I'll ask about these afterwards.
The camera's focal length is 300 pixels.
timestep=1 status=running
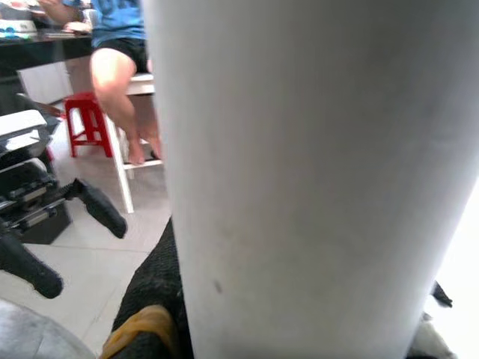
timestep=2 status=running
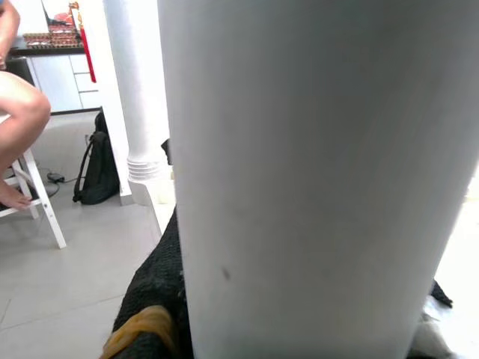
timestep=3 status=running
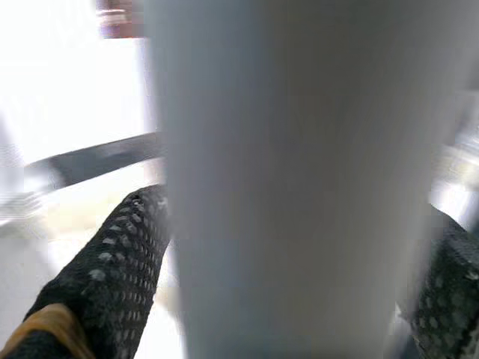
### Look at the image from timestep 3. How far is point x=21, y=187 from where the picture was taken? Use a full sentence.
The camera sees point x=21, y=187 at a depth of 33.1 centimetres.

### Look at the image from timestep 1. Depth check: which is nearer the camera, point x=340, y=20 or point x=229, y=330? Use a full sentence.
Between point x=340, y=20 and point x=229, y=330, the lens is nearest to point x=340, y=20.

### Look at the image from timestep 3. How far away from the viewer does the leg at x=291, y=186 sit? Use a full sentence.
In camera coordinates, the leg at x=291, y=186 has a depth of 4.6 centimetres.

